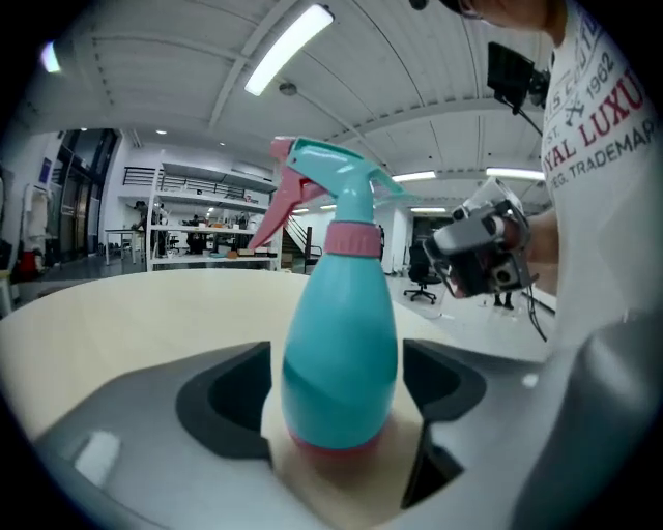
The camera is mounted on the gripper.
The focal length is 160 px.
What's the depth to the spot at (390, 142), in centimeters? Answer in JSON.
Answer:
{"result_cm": 231.4}
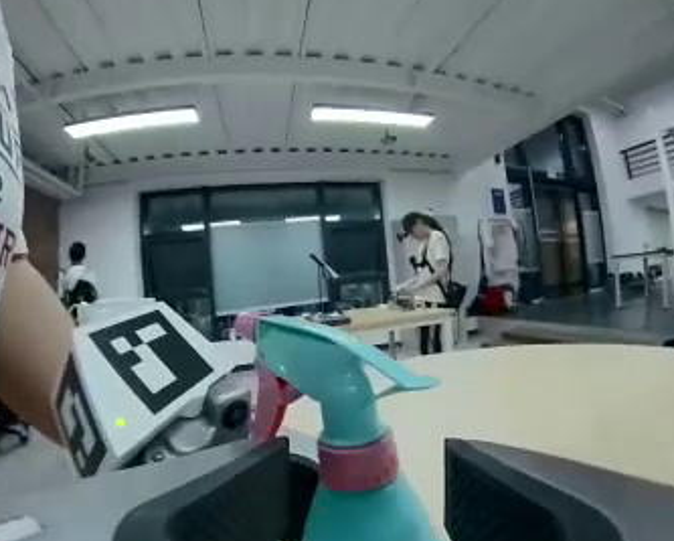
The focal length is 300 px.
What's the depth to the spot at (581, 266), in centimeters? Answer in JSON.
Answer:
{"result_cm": 514.2}
